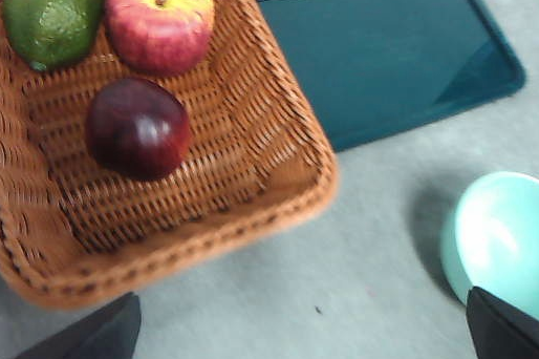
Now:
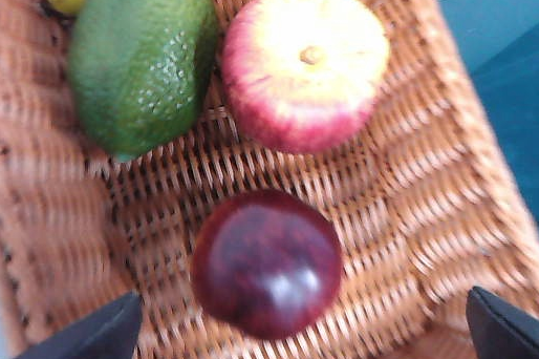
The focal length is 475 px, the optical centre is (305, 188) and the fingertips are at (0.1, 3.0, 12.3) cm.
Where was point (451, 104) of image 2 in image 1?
[258, 38]
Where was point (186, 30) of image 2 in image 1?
out of view
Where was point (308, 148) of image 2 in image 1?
[164, 57]
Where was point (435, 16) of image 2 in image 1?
out of view
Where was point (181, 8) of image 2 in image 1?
out of view
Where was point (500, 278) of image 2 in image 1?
[296, 141]
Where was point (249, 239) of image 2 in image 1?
[121, 95]
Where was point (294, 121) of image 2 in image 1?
[149, 31]
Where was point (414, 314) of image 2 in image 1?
[252, 187]
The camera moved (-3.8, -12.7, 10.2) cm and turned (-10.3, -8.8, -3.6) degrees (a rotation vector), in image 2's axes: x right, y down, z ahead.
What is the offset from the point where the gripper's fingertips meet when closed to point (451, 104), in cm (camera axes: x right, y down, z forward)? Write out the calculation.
Match in image 1: (258, 38)
Lens distortion: small
Without the rotation = (258, 38) rotated by (10.3, 8.8, 3.6) degrees = (344, -63)
Disparity in y = -63 - 104 = -167 px
Pixels from centre = -63 - 188 = -251 px
Depth = (focal length * move down - pixels from centre * move ahead) / disparity = (475 * (-12.7) - (-251) * 10.2) / (-167) = (-6032.5 - (-2560.2)) / (-167) = -3472.3 / (-167) = 20.8 cm
Right of the camera = (x - centre x) * depth / focal length = (451 - 305) * 20.8 / 475 = 6.4 cm
Down from the camera = (y - centre y) * depth / focal length = (104 - 188) * 20.8 / 475 = -3.7 cm
Offset = (right, down, depth) - fingertips = (6.4, -3.7, 20.8) - (0.1, 3.0, 12.3) = (6.3, -6.7, 8.5) cm
Between the fingers? no
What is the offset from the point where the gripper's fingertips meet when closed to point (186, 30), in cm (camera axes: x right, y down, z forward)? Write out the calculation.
Match in image 1: out of view, so can't triangulate
Depth by eye: about 19.2 cm
Right of the camera = (x - centre x) * depth / focal length = (186 - 305) * 19.2 / 475 = -4.8 cm
Down from the camera = (y - centre y) * depth / focal length = (30 - 188) * 19.2 / 475 = -6.4 cm
Offset = (right, down, depth) - fingertips = (-4.8, -6.4, 19.2) - (0.1, 3.0, 12.3) = (-4.9, -9.4, 6.9) cm
Between the fingers? no
